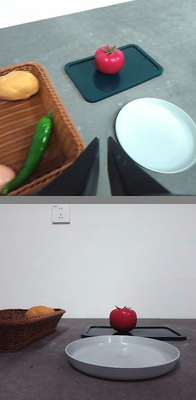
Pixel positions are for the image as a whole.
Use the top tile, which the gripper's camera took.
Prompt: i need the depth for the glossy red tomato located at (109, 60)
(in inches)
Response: 19.8 in from the camera.

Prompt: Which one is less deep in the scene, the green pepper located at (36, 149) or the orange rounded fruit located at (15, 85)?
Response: The green pepper is nearer the lens.

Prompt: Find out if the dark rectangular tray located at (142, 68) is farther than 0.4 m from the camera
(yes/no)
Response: yes

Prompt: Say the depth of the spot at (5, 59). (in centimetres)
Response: 56.9 cm.

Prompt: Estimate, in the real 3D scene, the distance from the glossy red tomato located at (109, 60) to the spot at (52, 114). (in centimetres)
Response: Estimated: 20.9 cm.

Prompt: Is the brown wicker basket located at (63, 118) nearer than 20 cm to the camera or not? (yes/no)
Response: no

